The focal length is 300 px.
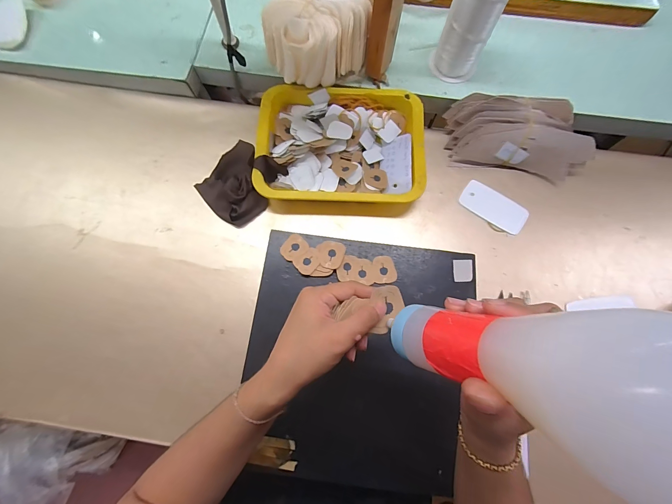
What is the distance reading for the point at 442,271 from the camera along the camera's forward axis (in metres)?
0.422

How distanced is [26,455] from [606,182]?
1.275 m

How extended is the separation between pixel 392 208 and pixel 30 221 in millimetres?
553

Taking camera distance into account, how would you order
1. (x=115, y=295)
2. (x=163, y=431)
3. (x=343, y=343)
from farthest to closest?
(x=115, y=295) > (x=163, y=431) > (x=343, y=343)

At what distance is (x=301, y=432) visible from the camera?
0.373 metres

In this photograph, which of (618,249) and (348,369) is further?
(618,249)

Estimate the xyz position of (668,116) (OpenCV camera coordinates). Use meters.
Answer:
(0.797, -0.326, 0.713)

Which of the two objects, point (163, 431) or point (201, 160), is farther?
point (201, 160)

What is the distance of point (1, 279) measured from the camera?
0.440 m

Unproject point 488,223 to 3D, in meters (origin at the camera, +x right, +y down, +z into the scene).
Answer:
(0.237, -0.044, 0.463)

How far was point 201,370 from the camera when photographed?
1.328 feet

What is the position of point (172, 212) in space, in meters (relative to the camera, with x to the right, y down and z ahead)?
(-0.255, -0.061, 0.463)

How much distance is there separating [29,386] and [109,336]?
122mm

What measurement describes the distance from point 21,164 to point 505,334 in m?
0.707

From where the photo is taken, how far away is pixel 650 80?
72.6 cm

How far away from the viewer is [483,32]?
43.4cm

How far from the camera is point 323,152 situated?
0.461m

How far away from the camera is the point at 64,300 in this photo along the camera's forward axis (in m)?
0.439

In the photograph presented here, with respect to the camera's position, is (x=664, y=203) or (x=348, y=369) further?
(x=664, y=203)

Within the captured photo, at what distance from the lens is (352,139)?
0.471 metres

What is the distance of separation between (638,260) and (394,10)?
1.653 feet

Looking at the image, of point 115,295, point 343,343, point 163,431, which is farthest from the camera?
point 115,295

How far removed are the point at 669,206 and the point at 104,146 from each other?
901 mm
